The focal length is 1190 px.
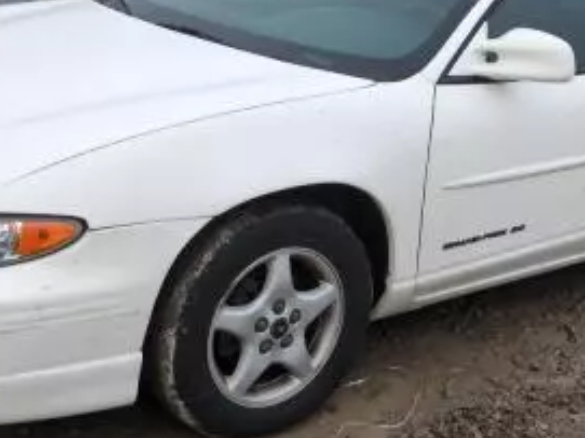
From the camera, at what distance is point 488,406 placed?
12.5 ft

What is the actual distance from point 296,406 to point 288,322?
0.27 metres

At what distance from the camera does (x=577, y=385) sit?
4.01 m

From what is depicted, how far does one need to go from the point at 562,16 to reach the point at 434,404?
4.59ft

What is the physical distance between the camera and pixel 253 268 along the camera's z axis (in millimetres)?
3260

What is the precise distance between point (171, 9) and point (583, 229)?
164 centimetres

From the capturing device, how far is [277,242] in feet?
10.7

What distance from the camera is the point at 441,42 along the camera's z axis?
369cm

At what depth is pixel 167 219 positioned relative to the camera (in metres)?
3.03

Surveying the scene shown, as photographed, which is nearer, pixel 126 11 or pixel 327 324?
pixel 327 324

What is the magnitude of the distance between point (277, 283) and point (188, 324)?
312 millimetres

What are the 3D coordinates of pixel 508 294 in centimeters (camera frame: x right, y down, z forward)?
(85, 30, 468)

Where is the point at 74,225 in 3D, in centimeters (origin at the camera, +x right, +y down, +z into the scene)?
(-53, 2, 291)

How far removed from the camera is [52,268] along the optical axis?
2897 millimetres

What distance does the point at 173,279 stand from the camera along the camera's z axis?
10.2 ft

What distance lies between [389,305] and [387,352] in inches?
17.7

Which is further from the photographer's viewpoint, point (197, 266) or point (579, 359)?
point (579, 359)

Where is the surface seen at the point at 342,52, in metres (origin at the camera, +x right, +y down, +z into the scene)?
(0.15, -0.52, 3.69)

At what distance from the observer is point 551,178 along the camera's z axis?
3962 millimetres

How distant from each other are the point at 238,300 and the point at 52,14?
1514mm
